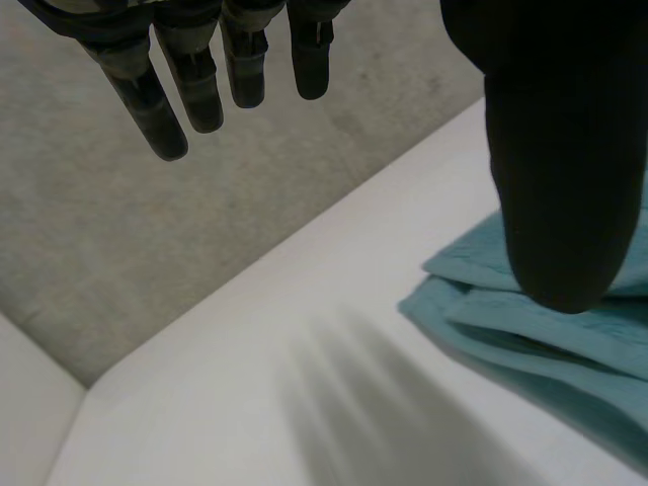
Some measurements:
The picture puts the spot at pixel (83,309) at a depth of 24.1in.
In this image, the depth of the spot at pixel (150,407) is roughly 19.1in.
The range from the camera to the spot at pixel (191,400) is 18.0in.
Looking through the camera, the spot at pixel (236,326) is about 21.1in away.
Of the spot at pixel (418,449) and the spot at pixel (282,393), the one in front from the camera's view is the spot at pixel (418,449).
